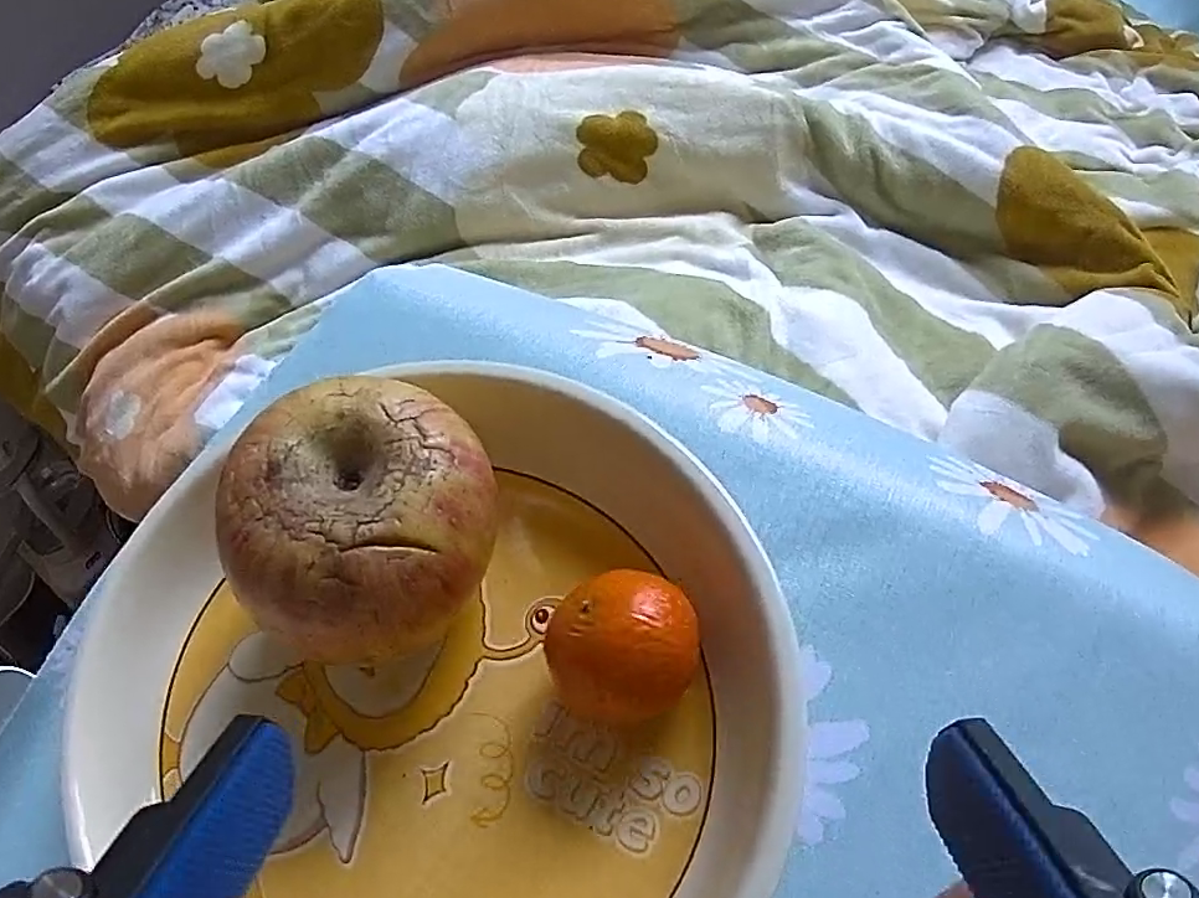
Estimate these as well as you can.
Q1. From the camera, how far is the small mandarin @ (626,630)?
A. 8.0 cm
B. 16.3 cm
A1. B

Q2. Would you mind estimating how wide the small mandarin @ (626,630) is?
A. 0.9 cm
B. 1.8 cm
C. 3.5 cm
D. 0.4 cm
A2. C

